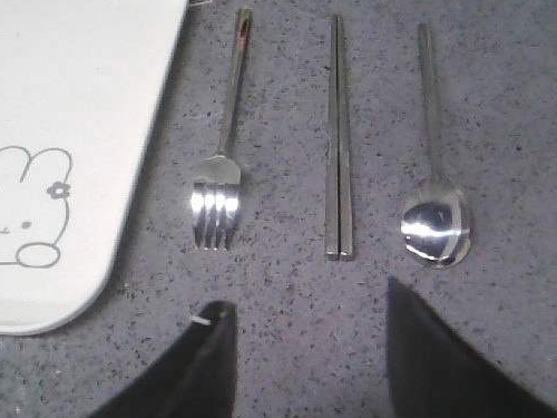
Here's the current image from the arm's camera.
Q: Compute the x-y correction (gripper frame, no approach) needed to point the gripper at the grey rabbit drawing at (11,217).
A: Go 15.2 cm to the left and 4.1 cm down.
